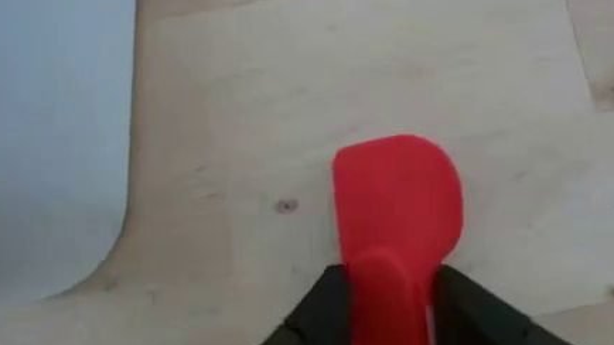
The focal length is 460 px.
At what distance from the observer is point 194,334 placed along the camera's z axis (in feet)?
0.337

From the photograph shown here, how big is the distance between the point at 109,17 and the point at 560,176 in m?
0.111

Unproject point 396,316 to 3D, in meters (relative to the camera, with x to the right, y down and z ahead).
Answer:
(0.018, 0.029, 0.091)

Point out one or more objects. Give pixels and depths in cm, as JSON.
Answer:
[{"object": "small red spatula", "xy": [395, 212], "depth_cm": 9.6}]

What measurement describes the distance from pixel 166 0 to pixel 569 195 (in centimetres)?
10.6

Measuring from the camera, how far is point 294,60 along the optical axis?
111mm

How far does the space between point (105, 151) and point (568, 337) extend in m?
0.112

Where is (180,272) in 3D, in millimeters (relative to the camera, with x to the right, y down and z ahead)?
(-28, 23, 105)

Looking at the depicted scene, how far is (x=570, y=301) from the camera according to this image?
94 millimetres

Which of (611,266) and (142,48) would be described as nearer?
(611,266)

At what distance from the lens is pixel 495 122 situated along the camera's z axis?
0.103 metres

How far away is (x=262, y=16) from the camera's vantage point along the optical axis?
4.46 inches

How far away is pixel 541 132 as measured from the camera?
0.332ft

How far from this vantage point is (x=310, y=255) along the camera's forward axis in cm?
10.3

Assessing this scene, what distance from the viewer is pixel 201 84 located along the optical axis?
0.112m

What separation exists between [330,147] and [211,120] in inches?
1.12
